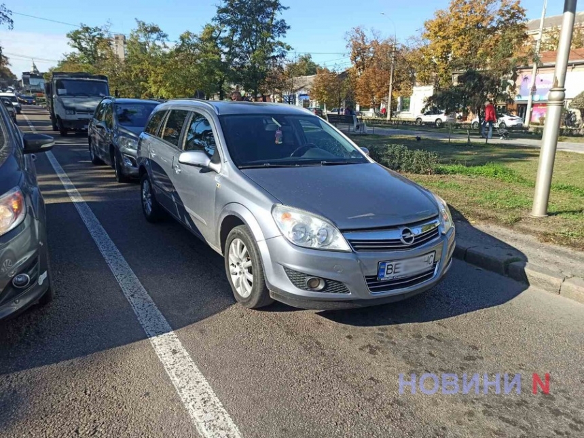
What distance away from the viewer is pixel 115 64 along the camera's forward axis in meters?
36.1

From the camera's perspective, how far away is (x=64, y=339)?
3.39 meters

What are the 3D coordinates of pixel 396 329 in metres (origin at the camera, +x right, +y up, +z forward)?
(0.85, -0.90, 3.68)

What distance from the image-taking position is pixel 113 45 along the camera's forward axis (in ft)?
160

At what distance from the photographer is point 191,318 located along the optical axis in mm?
3773

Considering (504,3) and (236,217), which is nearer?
(236,217)

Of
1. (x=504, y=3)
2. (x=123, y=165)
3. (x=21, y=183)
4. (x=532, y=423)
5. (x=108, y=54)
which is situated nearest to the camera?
(x=532, y=423)

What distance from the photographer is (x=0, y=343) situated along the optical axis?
3.31 m

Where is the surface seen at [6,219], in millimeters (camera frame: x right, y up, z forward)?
(-1940, -5, 3090)

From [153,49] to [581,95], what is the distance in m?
29.2

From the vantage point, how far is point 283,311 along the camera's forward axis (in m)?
3.94

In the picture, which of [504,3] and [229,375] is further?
[504,3]

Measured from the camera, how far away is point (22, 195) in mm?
3312

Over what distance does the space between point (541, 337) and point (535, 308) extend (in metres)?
0.58

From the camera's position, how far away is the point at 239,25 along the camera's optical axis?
25.7 meters

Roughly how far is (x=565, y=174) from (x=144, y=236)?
9350mm

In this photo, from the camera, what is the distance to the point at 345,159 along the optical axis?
15.5ft

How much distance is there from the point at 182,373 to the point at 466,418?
1797 millimetres

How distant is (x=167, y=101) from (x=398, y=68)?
1972 inches

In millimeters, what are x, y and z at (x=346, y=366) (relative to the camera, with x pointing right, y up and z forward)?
(379, -1022, 3154)

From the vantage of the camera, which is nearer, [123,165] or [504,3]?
[123,165]

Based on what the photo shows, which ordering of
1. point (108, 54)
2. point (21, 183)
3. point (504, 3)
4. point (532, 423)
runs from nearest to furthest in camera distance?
point (532, 423), point (21, 183), point (504, 3), point (108, 54)

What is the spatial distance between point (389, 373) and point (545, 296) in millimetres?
2268
